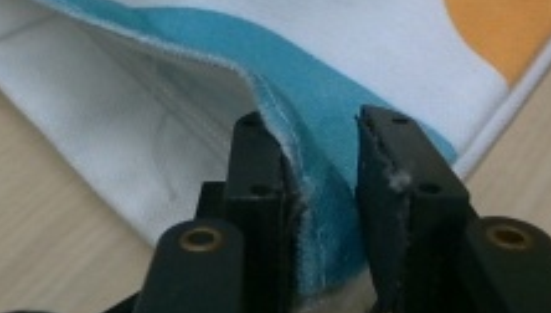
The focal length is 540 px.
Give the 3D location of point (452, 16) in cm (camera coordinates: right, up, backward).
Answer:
(4.7, 3.7, -14.0)

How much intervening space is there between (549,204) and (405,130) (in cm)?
4.8

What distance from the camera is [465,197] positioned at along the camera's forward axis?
0.074 meters

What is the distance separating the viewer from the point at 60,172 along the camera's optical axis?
0.105 m

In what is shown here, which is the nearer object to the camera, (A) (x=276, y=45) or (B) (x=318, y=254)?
(B) (x=318, y=254)

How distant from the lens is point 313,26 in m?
0.137

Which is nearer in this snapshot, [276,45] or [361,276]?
[361,276]

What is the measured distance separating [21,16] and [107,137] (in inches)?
1.74

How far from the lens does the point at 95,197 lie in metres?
0.102

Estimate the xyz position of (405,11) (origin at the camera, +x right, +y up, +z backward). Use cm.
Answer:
(3.5, 3.9, -14.1)

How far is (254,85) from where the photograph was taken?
94 mm

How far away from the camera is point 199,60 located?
0.320 ft

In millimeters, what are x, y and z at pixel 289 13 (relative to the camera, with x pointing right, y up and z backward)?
(4, 37, -138)

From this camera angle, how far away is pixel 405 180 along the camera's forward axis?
78 millimetres

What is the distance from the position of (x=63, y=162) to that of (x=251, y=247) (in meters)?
0.050

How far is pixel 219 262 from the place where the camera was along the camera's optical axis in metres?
0.067

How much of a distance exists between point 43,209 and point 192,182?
1.09 inches

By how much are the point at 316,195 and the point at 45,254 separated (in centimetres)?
6.3

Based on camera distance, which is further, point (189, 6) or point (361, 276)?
point (189, 6)

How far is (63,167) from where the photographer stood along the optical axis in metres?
0.106

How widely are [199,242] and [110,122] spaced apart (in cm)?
5.0
